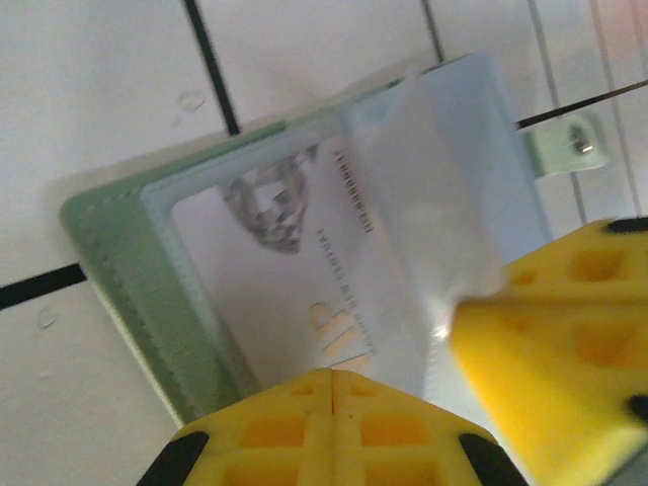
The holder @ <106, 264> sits 8.0 cm from the camera.
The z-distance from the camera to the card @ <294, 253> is 10.3 cm.
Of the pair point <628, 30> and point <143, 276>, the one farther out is point <628, 30>.
